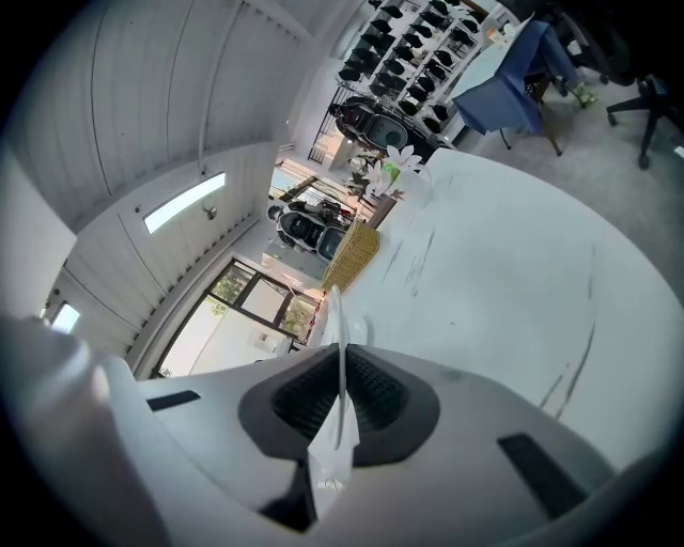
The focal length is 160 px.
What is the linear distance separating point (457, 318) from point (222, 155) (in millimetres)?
3148

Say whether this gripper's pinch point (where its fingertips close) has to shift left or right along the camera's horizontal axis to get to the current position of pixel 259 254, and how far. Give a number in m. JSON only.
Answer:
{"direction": "left", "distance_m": 1.903}

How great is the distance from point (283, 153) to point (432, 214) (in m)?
6.583

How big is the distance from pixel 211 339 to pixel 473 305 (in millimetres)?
3456

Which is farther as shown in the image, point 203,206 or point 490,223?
point 203,206

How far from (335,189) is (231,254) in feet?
12.521

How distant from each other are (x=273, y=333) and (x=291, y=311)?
0.619 metres

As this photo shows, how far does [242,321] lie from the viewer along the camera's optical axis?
2.648 m

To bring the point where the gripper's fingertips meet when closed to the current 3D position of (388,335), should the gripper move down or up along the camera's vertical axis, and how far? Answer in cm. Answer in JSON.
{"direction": "down", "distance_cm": 6.1}

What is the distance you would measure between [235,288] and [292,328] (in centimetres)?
143.9

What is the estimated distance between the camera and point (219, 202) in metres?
2.394

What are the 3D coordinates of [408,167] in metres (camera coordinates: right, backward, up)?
(0.124, -0.273, 0.197)

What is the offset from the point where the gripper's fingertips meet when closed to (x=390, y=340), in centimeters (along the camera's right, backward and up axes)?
(8.0, -13.6, -6.4)

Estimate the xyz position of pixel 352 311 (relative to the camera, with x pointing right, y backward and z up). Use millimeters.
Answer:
(20, -466, -129)

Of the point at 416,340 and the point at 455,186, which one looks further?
the point at 455,186

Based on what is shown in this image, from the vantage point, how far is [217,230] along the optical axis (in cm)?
272.6

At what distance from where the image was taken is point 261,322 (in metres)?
2.796

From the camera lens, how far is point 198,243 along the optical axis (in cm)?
230.8

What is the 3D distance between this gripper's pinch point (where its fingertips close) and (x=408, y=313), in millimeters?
167

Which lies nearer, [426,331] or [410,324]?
[426,331]

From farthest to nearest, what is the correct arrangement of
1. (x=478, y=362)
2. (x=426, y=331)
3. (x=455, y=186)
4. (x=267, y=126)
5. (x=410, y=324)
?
(x=267, y=126) → (x=455, y=186) → (x=410, y=324) → (x=426, y=331) → (x=478, y=362)

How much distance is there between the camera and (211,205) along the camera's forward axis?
221.3 cm

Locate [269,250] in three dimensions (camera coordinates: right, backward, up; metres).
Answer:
(-1.497, -3.016, 0.346)

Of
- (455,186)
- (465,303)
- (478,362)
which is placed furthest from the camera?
(455,186)

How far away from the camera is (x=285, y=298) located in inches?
132.49

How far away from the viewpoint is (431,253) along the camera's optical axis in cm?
25.1

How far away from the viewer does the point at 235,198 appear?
2797 millimetres
